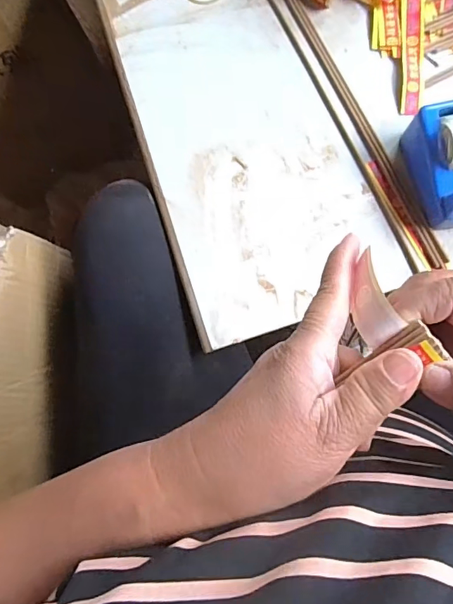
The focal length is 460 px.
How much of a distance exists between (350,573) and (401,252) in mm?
302

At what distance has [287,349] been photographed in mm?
195

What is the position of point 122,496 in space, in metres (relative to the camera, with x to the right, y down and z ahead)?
(-0.041, 0.079, 0.194)

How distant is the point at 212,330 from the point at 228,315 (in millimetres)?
19

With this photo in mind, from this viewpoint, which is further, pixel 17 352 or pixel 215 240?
pixel 17 352

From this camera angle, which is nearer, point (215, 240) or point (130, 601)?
point (130, 601)

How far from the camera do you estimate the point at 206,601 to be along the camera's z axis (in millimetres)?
159

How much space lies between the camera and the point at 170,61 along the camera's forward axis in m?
0.441

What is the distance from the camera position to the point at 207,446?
0.188 metres

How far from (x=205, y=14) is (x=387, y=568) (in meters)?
0.484

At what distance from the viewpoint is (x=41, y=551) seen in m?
0.203

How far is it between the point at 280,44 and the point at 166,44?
111 mm

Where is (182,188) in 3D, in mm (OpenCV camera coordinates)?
(-38, -104, 421)

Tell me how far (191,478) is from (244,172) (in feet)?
1.000

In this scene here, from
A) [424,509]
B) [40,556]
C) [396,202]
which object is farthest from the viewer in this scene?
[396,202]

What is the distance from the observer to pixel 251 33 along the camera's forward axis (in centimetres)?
44.2

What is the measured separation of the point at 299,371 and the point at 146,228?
273 millimetres

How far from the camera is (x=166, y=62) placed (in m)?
0.441

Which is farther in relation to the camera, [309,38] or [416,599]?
[309,38]

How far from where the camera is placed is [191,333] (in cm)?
41.3

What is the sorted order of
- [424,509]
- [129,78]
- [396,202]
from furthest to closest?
[129,78] > [396,202] > [424,509]

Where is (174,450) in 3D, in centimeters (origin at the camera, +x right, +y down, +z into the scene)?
(-2.0, 6.1, 19.5)

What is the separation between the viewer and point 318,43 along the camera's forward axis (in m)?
0.433
